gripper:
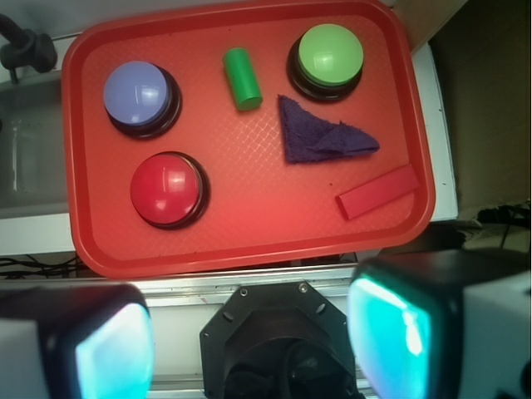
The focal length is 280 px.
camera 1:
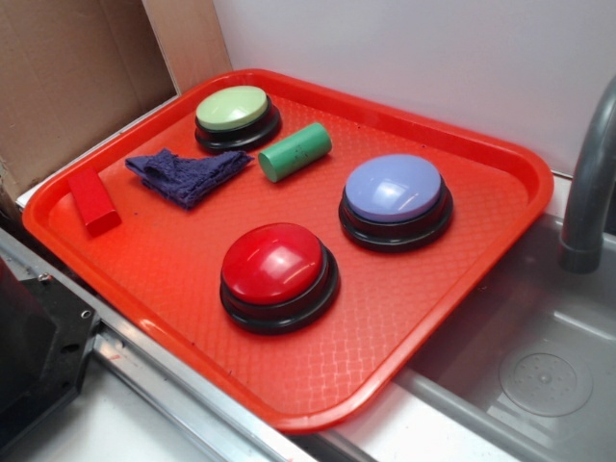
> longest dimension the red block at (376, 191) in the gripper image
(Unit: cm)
Roughly 9.2 cm
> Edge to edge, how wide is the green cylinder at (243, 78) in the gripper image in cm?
Roughly 3.2 cm
